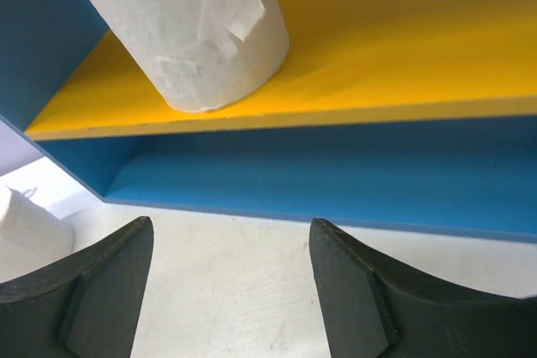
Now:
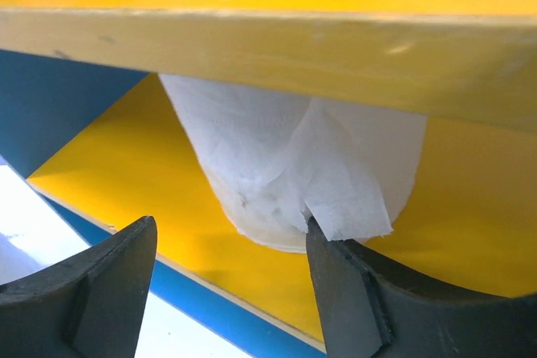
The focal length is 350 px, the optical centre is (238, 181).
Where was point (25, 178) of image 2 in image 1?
[23, 132]
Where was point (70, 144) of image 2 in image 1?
[48, 105]
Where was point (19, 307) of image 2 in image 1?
on the gripper
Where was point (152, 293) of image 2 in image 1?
[139, 207]
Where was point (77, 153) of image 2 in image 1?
[54, 107]
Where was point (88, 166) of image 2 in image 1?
[63, 110]
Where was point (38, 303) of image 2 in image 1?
on the gripper
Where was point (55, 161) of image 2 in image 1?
[41, 117]
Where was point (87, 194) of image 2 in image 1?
[66, 122]
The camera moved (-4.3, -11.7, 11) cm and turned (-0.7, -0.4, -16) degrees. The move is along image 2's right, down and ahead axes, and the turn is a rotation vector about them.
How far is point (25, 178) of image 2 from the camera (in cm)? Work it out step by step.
Match in image 1: (23, 132)
Lens distortion: small
Without the rotation = (23, 132) rotated by (0.7, 0.4, 16) degrees = (48, 71)
Disparity in y = 71 - 178 = -107 px
Pixels from centre = 71 - 181 = -110 px
Depth = (focal length * move down - pixels from centre * move ahead) / disparity = (350 * (-11.7) - (-110) * 11) / (-107) = (-4095 - (-1210)) / (-107) = -2885 / (-107) = 27.0 cm
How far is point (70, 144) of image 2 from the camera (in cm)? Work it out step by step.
Match in image 1: (48, 105)
Lens distortion: small
Without the rotation = (48, 105) rotated by (0.7, 0.4, 16) degrees = (79, 52)
Disparity in y = 52 - 144 = -92 px
Pixels from centre = 52 - 181 = -129 px
Depth = (focal length * move down - pixels from centre * move ahead) / disparity = (350 * (-11.7) - (-129) * 11) / (-92) = (-4095 - (-1419)) / (-92) = -2676 / (-92) = 29.1 cm
